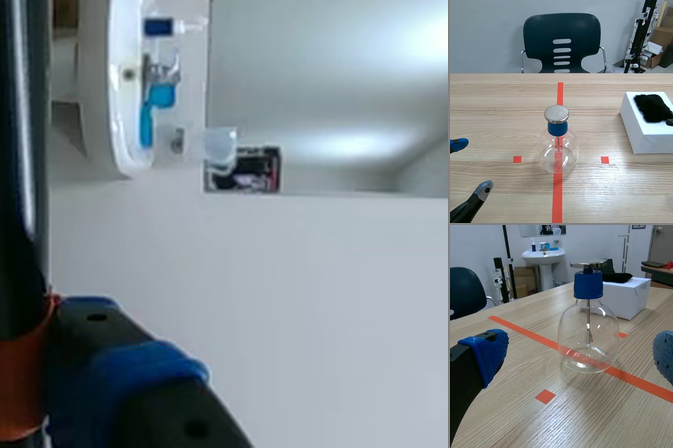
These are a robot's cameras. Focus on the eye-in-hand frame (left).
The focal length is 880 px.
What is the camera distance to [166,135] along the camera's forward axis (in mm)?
2440

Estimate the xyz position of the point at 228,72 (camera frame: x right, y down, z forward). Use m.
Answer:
(0.004, -0.411, 2.466)

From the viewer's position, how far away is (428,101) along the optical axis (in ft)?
8.058

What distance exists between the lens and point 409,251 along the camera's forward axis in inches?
95.68

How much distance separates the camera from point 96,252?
7.989ft

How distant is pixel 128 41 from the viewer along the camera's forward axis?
222.0cm

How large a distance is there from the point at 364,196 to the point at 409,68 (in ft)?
1.184

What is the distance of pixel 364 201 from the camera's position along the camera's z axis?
2.440 metres

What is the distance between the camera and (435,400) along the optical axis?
7.886 feet

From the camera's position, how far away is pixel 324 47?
2.469 metres

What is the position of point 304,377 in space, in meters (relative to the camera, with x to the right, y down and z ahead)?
(0.213, 0.420, 2.409)

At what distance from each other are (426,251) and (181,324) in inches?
26.75

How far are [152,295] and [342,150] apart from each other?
0.642m

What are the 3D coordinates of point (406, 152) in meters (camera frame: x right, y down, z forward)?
(0.475, -0.184, 2.448)

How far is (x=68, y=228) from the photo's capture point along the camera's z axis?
2440 mm
